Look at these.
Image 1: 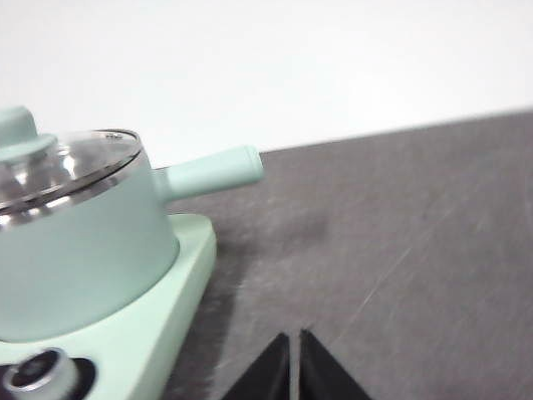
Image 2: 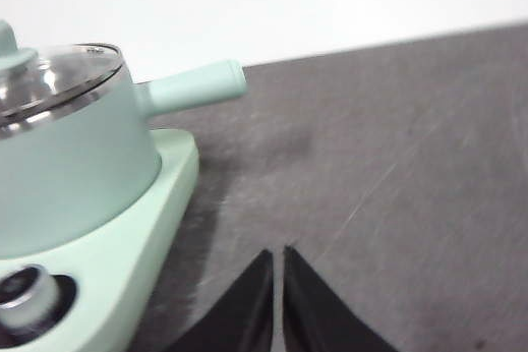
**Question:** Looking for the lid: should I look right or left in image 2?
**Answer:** left

